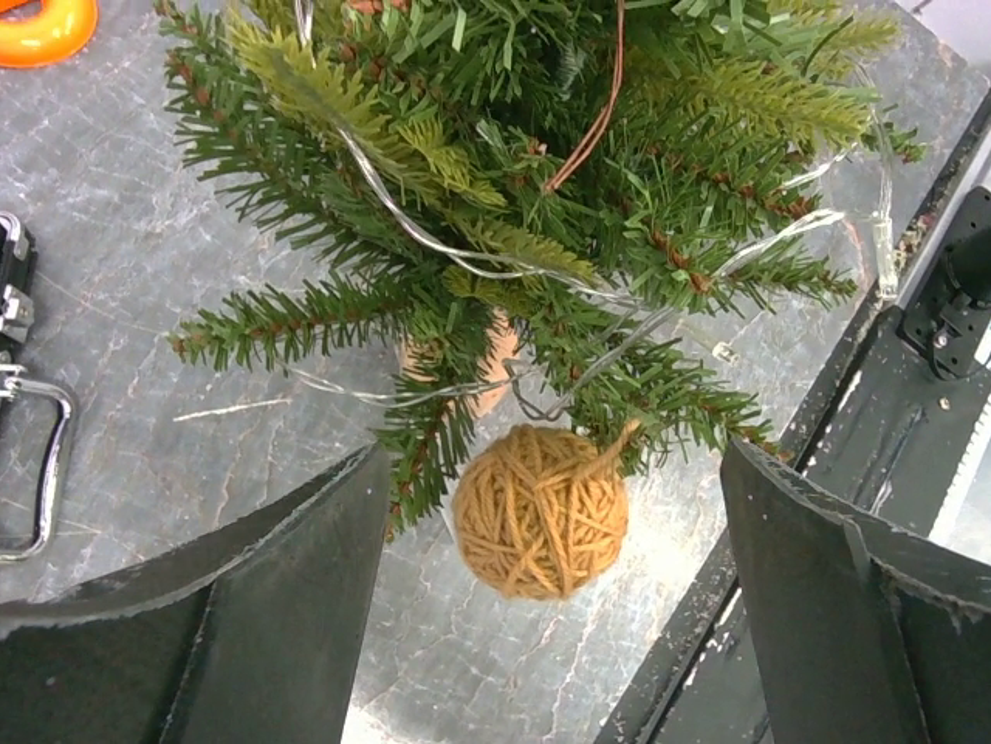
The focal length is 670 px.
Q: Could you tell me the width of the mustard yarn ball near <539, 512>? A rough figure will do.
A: Approx. 2 in
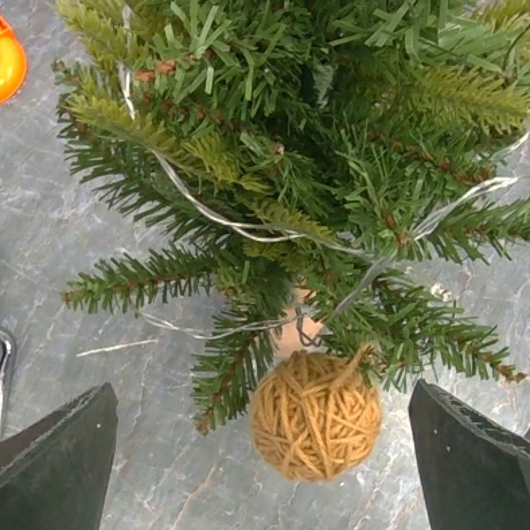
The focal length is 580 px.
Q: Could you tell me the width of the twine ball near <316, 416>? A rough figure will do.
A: Approx. 2 in
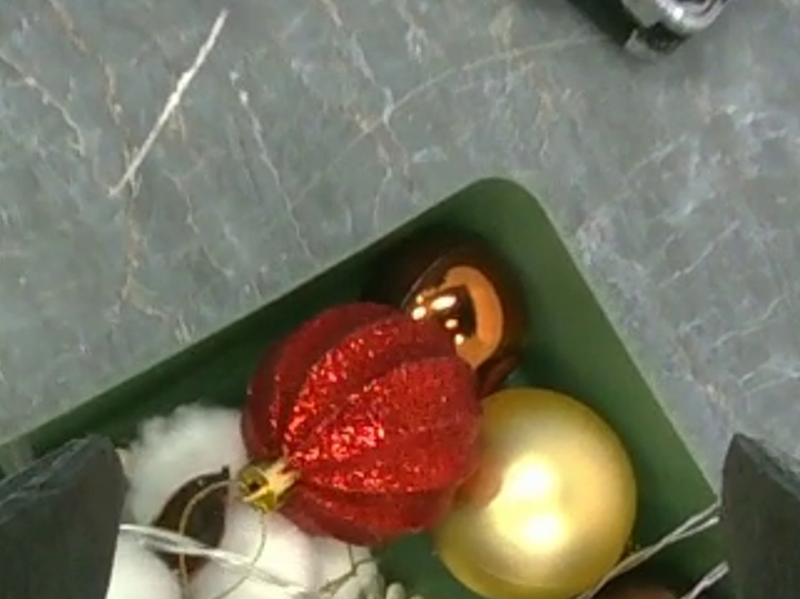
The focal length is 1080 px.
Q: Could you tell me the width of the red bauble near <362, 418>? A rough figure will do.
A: Approx. 2 in
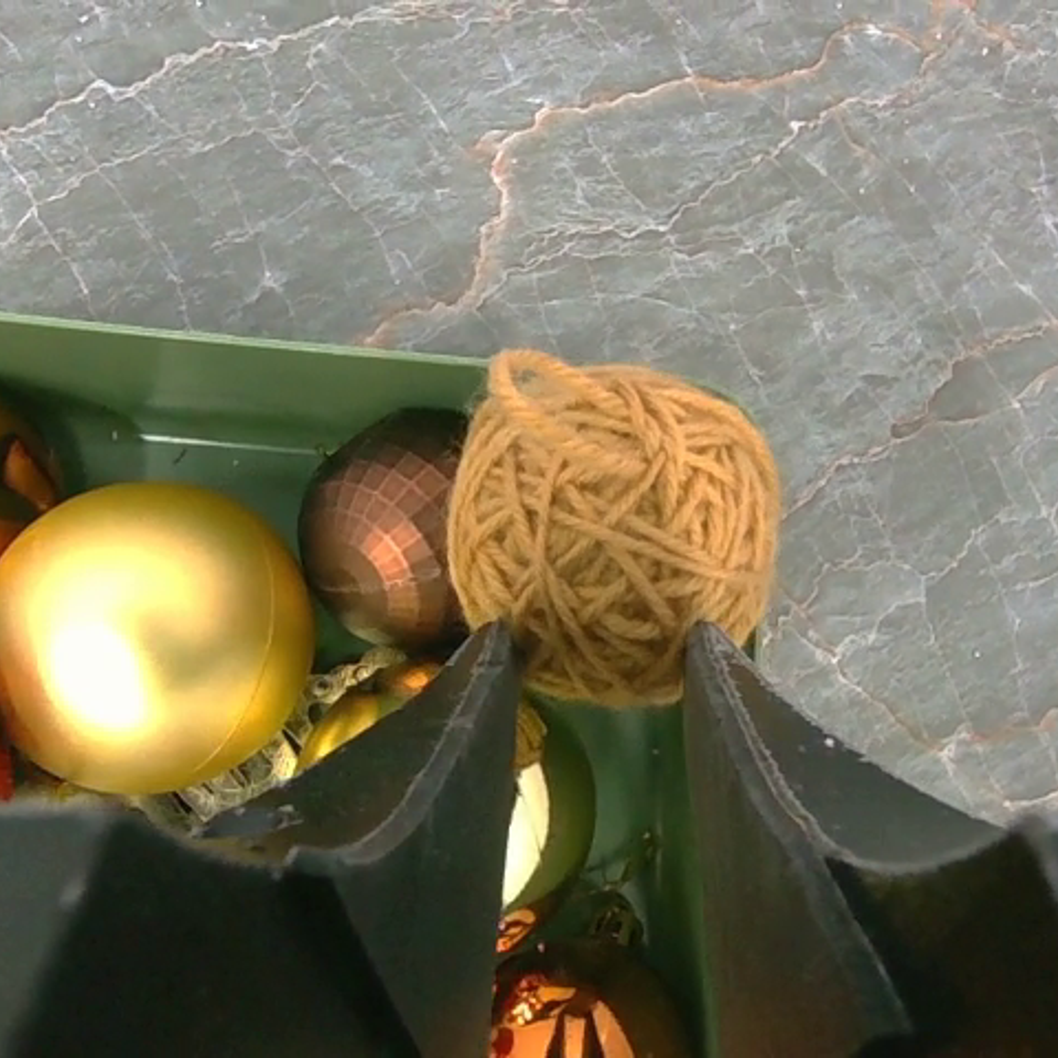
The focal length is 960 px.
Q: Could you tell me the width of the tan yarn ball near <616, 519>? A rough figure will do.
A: Approx. 2 in
